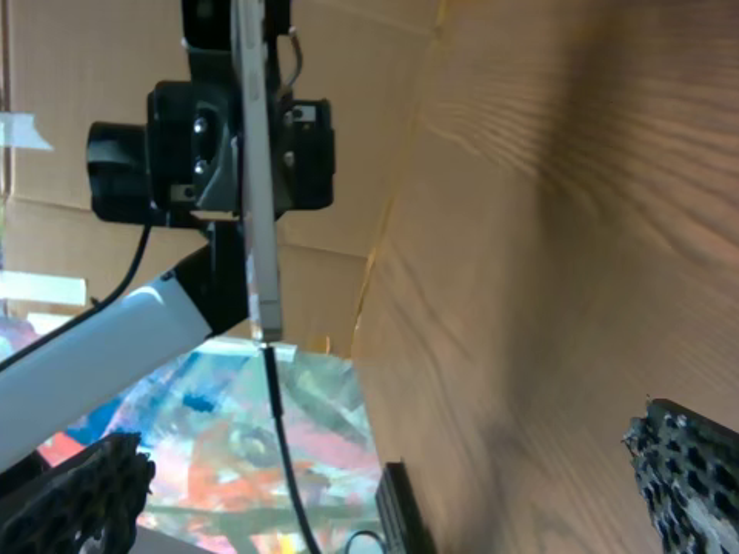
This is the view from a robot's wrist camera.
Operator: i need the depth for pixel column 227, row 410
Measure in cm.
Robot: It's roughly 100.4 centimeters from the lens.
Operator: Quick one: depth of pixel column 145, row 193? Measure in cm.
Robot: About 32.7 centimeters.
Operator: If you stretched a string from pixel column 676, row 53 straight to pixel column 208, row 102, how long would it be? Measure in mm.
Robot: Just about 281 millimeters.
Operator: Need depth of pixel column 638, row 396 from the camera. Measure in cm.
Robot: 29.4 centimeters or so.
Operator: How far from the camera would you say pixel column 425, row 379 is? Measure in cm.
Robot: Depth: 60.2 centimeters.
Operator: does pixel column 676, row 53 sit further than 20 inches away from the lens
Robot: No.
